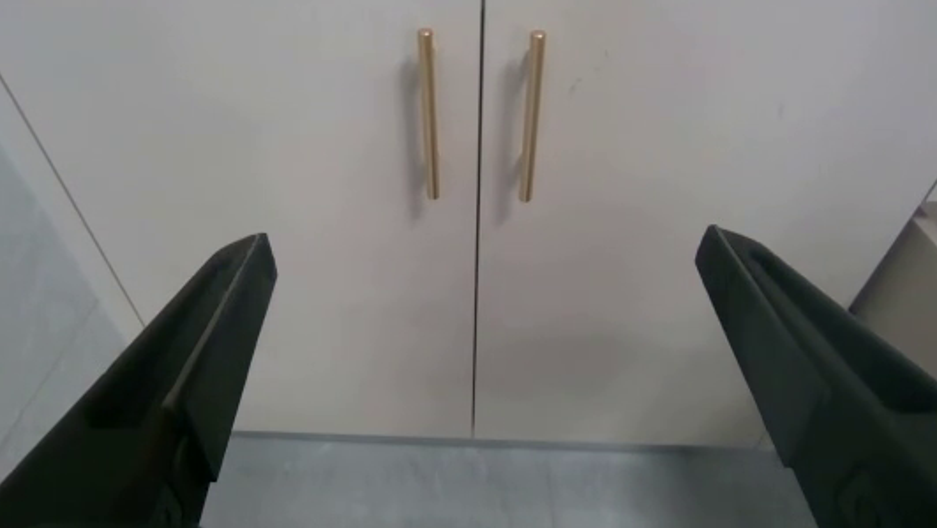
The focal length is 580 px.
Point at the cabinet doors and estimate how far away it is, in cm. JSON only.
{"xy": [680, 161], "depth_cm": 46.6}
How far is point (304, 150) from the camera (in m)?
0.479
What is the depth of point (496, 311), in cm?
60.9
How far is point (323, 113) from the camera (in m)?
0.453
